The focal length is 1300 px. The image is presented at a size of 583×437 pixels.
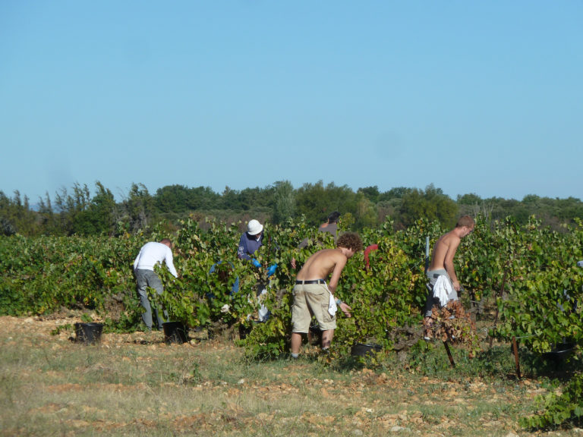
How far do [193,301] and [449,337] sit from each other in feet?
13.6

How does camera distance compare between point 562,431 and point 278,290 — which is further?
point 278,290

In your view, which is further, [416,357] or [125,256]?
[125,256]

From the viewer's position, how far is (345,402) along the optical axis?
10.4 m

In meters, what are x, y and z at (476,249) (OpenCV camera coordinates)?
(3.01, 0.51, 21.27)

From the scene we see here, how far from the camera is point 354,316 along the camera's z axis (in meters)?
13.0

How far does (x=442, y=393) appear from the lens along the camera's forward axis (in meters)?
11.2

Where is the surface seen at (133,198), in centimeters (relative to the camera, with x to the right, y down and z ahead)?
(-914, -116, 7531)

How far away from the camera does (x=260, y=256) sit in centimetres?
1591

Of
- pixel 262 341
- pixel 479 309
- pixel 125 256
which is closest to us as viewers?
pixel 262 341

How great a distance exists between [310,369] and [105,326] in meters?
6.35

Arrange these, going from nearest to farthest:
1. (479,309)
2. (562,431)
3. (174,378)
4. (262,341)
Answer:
(562,431) < (174,378) < (262,341) < (479,309)

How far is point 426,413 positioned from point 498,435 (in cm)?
110

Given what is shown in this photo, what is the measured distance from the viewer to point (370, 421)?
927cm

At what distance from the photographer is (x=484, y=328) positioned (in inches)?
681

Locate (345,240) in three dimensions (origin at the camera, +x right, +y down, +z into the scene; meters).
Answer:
(0.53, 0.21, 12.96)

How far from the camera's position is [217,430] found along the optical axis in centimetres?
824

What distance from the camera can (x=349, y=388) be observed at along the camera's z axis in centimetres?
1147

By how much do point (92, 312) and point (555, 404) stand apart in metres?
14.8

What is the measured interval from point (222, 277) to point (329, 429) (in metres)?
6.86

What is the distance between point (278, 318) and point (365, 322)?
1.16 meters

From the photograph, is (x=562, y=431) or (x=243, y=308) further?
(x=243, y=308)

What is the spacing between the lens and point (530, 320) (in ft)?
38.6
